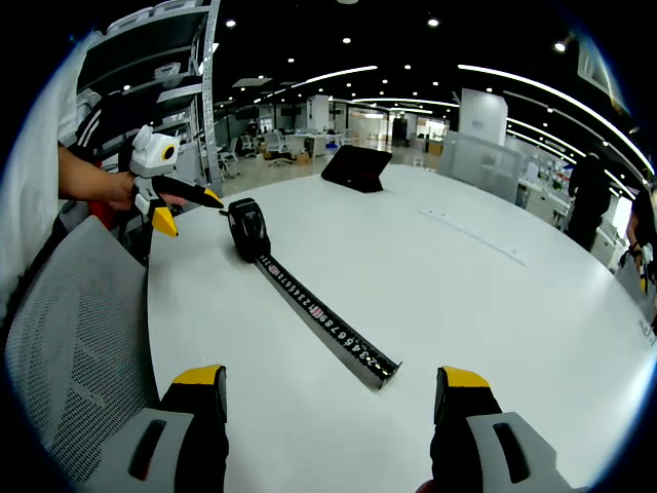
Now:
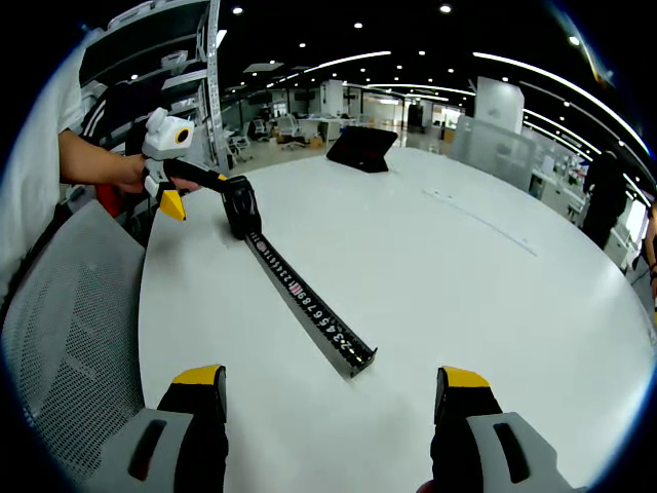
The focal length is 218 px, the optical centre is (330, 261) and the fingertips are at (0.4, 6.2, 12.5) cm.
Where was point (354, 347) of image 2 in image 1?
[380, 362]
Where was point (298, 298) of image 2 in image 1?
[320, 321]
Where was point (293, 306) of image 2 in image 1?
[315, 329]
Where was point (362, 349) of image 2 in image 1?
[387, 364]
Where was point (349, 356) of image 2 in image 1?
[376, 371]
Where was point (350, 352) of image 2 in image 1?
[376, 367]
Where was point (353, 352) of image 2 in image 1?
[379, 367]
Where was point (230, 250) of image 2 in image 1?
[241, 273]
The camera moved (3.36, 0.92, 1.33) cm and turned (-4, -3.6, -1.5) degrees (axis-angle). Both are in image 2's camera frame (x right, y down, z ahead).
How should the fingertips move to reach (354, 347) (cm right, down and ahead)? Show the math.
Match in image 1: (380, 362)
Lens distortion: too large to triangulate
Depth ≈ 16.3 cm
Right of the camera ≈ 1.9 cm
Down from the camera ≈ 6.9 cm
Offset = (right, down, depth) - fingertips = (1.9, 6.9, 16.3) - (0.4, 6.2, 12.5) = (1.5, 0.7, 3.8) cm
If I closed now, would that point be between the fingertips? no
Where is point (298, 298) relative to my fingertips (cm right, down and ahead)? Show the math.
Match in image 1: (320, 321)
Lens distortion: small
Corrected for the turn = (320, 321) rotated by (4, 3.6, 1.5) degrees = (332, 305)
Shift in x = 332 - 298 = 34 px
Pixels from centre = 332 - 330 = 2 px
Depth = (focal length × move right - pixels from centre × move ahead) / shift = (218 × 3.36 - 2 × 1.33) / 34 = (732.48 - 2.66) / 34 = 729.82 / 34 = 21.5 cm
Right of the camera ≈ -3.3 cm
Down from the camera ≈ 3.7 cm
Offset = (right, down, depth) - fingertips = (-3.3, 3.7, 21.5) - (0.4, 6.2, 12.5) = (-3.7, -2.5, 9.0) cm
If I closed now, would that point be between the fingertips? no
